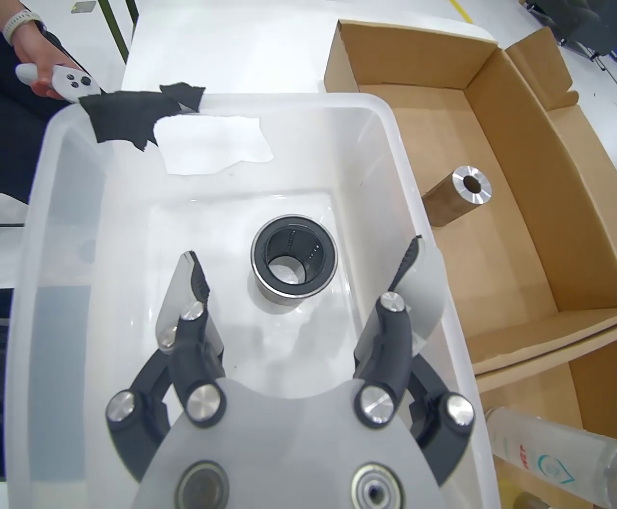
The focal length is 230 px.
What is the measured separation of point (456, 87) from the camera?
0.294 metres

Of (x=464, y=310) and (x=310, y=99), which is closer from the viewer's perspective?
(x=310, y=99)

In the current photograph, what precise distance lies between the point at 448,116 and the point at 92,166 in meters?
0.367

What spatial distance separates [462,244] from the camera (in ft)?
0.744

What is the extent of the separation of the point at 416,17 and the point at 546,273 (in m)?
0.440

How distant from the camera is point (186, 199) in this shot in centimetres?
20.9

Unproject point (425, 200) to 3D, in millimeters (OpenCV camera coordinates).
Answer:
(124, -43, 224)

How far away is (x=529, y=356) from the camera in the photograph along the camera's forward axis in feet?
0.442

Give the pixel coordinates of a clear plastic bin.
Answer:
[385, 159]

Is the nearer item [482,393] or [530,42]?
[482,393]

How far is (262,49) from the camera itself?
11.32 inches

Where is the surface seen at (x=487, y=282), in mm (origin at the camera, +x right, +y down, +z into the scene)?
(183, 38, 216)

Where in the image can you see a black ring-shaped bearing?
(293, 265)

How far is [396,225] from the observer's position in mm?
134

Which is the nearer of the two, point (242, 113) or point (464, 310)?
point (242, 113)

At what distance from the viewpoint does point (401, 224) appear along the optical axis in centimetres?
13.0

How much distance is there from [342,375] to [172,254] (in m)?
0.172

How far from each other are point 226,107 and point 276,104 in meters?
0.029

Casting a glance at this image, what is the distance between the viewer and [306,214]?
22.1 centimetres
